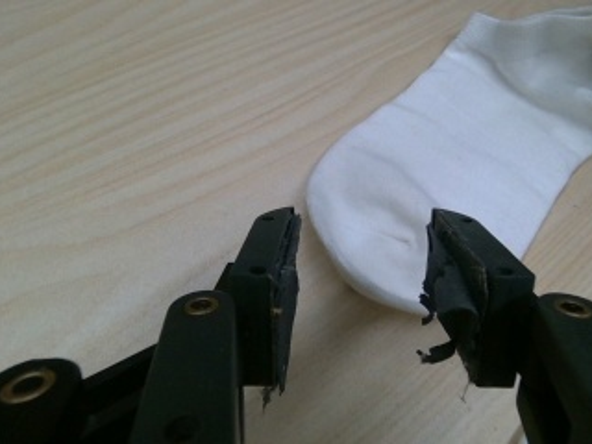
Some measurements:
Tell me how far into the scene pixel <483, 280> sits, measured from the camera. I need it in inches. 2.7
What depth would a depth sensor at the camera report for pixel <494, 367>? I need it in inches. 2.7
camera to pixel <387, 198> longer than camera to pixel <45, 93>? (yes/no) No.
